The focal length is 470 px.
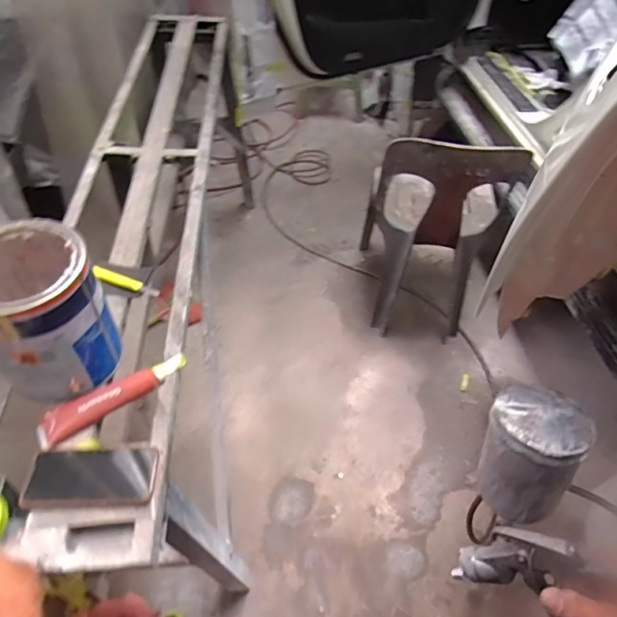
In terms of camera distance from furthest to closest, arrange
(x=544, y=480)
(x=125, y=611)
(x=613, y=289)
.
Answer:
(x=613, y=289)
(x=125, y=611)
(x=544, y=480)

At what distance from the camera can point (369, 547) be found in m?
1.330

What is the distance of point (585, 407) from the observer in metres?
1.761

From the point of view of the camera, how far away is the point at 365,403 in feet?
5.283

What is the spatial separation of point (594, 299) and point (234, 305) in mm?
1259

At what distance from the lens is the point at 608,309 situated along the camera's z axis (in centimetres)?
131.7

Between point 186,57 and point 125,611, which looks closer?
point 125,611

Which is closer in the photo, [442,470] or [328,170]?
[442,470]

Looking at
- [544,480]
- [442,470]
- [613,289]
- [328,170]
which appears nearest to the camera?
[544,480]

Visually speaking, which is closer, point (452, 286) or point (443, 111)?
point (452, 286)

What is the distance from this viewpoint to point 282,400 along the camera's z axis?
1604 mm

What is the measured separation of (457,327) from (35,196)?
5.709 feet

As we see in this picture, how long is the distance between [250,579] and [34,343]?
95.8cm

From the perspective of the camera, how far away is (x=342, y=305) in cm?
186.0

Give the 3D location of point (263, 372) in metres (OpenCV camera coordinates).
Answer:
(-0.156, 0.225, 1.657)

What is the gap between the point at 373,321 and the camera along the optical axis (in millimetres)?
1811

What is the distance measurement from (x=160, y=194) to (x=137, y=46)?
600 mm

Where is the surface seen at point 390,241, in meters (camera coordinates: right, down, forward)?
(0.279, -0.228, 1.620)

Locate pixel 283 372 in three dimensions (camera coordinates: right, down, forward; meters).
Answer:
(-0.087, 0.225, 1.661)

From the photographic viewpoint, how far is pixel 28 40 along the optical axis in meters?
1.367

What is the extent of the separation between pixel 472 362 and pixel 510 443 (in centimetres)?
141.0

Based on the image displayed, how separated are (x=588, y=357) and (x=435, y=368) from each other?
56.8 centimetres

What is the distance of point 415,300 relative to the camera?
6.337 ft
